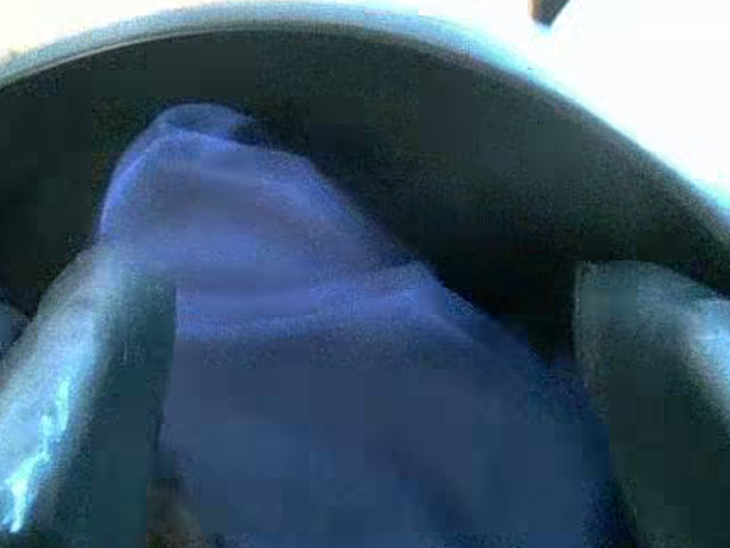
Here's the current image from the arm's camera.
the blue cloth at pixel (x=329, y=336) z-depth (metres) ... 0.142
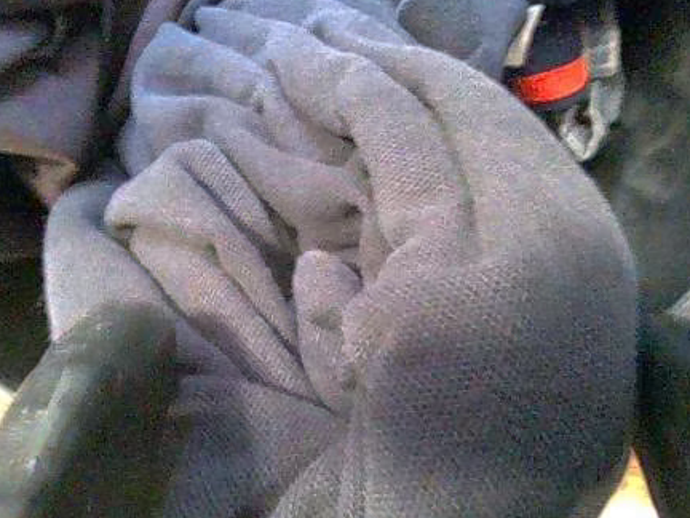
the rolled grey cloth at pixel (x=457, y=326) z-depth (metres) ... 0.077
